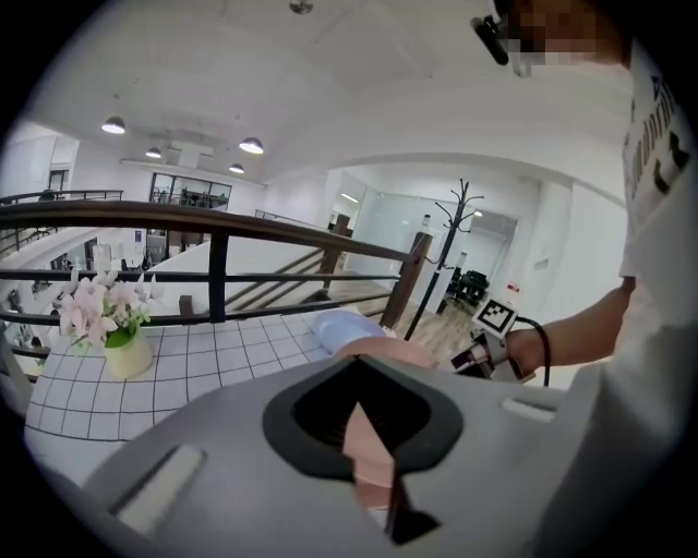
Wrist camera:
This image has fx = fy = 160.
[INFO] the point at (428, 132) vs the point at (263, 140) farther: The point at (263, 140)
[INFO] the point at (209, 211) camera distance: 0.4 metres
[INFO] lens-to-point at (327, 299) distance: 2.5 metres
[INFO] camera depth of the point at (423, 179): 3.1 metres
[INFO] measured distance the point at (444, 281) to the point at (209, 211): 3.6 metres
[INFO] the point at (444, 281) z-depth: 3.1 metres
